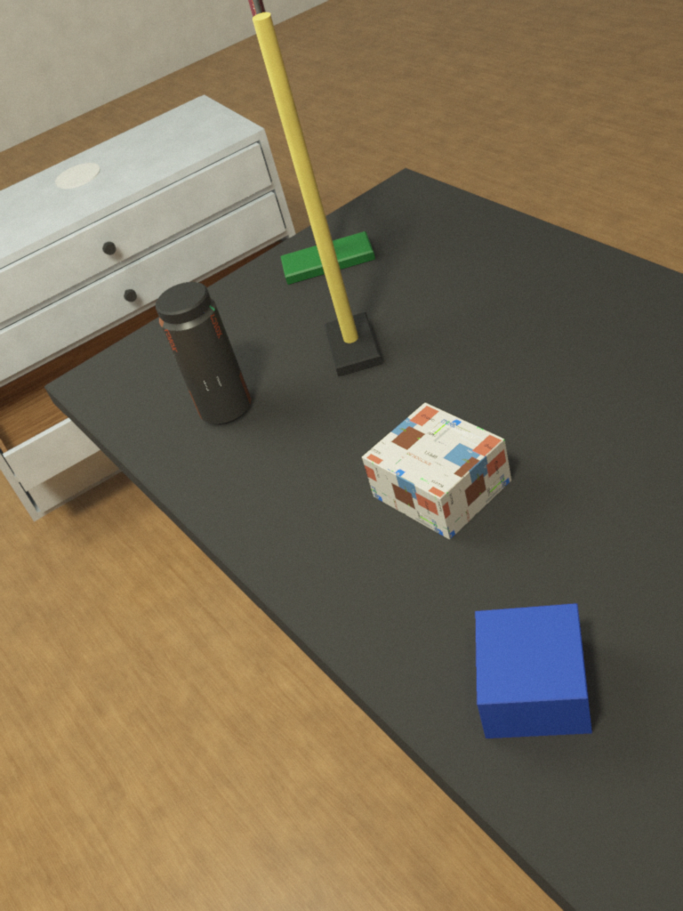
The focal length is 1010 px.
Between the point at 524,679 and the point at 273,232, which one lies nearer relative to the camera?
the point at 524,679

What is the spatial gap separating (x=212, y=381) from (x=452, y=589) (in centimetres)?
35.8

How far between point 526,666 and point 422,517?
0.216 meters

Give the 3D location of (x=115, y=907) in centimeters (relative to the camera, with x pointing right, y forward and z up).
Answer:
(-35.9, 160.1, -71.7)

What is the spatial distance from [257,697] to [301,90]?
2662 millimetres

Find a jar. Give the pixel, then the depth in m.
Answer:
(203,352), 1.039 m

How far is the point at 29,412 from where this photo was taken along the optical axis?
86.70 inches

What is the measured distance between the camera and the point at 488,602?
0.852m

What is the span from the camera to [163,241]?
7.059ft

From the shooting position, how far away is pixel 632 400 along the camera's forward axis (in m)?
0.989

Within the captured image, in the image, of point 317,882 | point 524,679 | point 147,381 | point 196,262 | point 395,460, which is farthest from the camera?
point 196,262

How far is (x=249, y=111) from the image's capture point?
3.752m

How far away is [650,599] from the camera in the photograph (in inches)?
32.18

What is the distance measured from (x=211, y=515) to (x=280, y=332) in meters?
0.298

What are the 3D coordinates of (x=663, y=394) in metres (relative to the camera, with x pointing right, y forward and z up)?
(0.315, 0.985, 0.059)

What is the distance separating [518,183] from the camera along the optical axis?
292.9cm

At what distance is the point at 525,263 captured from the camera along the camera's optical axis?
3.938ft
